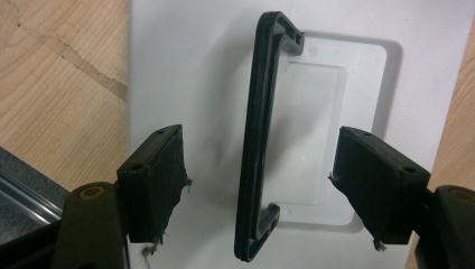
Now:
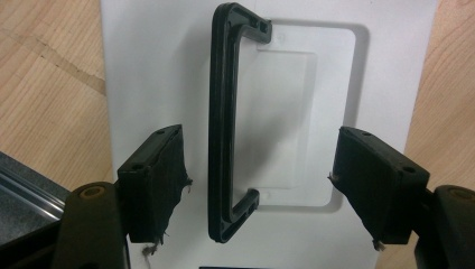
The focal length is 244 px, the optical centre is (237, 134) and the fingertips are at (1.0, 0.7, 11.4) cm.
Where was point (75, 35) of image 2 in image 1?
[98, 37]
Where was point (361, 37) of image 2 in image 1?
[393, 54]
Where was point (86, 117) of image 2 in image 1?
[102, 121]
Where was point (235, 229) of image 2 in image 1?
[259, 247]
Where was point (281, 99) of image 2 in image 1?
[309, 111]
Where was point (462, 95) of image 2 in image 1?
out of view
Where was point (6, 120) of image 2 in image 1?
[18, 120]
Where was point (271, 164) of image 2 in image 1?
[294, 178]
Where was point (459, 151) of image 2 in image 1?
out of view
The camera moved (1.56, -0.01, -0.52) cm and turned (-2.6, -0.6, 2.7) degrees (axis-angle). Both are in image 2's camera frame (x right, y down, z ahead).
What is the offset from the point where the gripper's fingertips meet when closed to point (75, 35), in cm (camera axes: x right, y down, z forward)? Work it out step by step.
In image 1: (98, 37)
Lens distortion: small
Corrected for the turn = (98, 37) rotated by (2.6, 0.6, -2.7) degrees = (94, 31)
Parallax in x = 94 − 75 = 19 px
Pixels from centre = 94 − 237 = -143 px
Depth = (focal length × move right − pixels from centre × move ahead) ÷ parallax = (244 × 1.56 − (-143) × (-0.52)) ÷ 19 = (380.64 − 74.36) ÷ 19 = 306.28 ÷ 19 = 16.1 cm
Right of the camera ≈ -10.8 cm
Down from the camera ≈ -6.7 cm
Offset = (right, down, depth) − fingertips = (-10.8, -6.7, 16.1) − (1.0, 0.7, 11.4) = (-11.8, -7.4, 4.7) cm
Is that point where the fingertips would close? no
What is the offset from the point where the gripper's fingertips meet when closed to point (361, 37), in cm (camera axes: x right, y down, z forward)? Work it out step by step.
In image 1: (393, 54)
Lens distortion: small
Corrected for the turn = (393, 54) rotated by (2.6, 0.6, -2.7) degrees = (395, 33)
Parallax in x = 395 − 361 = 34 px
Pixels from centre = 395 − 237 = 158 px
Depth = (focal length × move right − pixels from centre × move ahead) ÷ parallax = (244 × 1.56 − 158 × (-0.52)) ÷ 34 = (380.64 − (-82.16)) ÷ 34 = 462.8 ÷ 34 = 13.6 cm
Right of the camera = (x − centre x) × depth ÷ focal length = (361 − 237) × 13.6 ÷ 244 = 6.9 cm
Down from the camera = (y − centre y) × depth ÷ focal length = (37 − 134) × 13.6 ÷ 244 = -5.4 cm
Offset = (right, down, depth) − fingertips = (6.9, -5.4, 13.6) − (1.0, 0.7, 11.4) = (5.9, -6.1, 2.2) cm
Is that point where the fingertips would close? no
